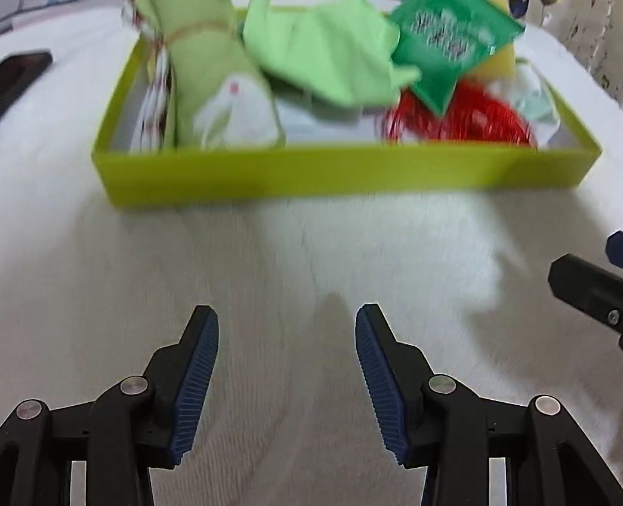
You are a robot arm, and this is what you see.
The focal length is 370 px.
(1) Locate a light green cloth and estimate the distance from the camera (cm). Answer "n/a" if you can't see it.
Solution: (322, 47), 15.3 cm
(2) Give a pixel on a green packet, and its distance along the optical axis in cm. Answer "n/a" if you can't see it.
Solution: (453, 41), 16.3 cm
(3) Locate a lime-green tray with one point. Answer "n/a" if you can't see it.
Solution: (346, 172)
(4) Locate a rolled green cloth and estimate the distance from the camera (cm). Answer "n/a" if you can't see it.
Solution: (209, 53), 13.0 cm
